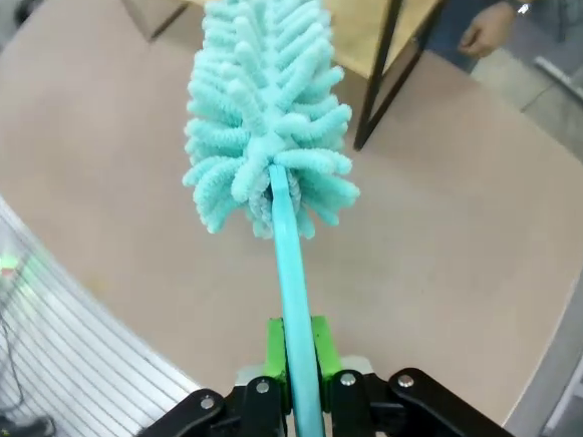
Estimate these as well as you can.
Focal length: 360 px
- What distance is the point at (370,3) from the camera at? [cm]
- Approximately 34.0 cm
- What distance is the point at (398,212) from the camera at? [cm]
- Approximately 45.5 cm
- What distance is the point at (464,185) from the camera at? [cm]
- Approximately 45.8 cm
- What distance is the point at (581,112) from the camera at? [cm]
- Approximately 139.7 cm
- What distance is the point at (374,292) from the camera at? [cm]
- Approximately 43.6 cm
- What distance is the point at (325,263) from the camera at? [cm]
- Approximately 44.7 cm
